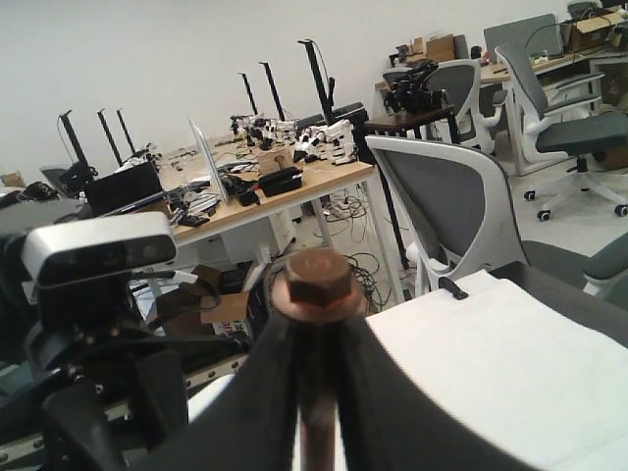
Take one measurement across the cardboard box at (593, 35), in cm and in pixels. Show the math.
Physical size: about 19.5 cm
Edge pixels: (589, 18), (596, 46)
Size in the image = sqrt((596 - 589)^2 + (46 - 18)^2) = 29 px
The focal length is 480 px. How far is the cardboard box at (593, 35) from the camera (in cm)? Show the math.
Depth = focal length * physical size / size in the image = 480 * 19.5 / 29 = 322.8 cm
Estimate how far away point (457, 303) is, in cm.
83.2
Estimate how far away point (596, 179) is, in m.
2.846
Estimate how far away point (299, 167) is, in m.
2.191
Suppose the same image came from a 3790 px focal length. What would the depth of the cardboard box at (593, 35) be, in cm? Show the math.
Depth = focal length * physical size / size in the image = 3790 * 19.5 / 29 = 2548.4 cm
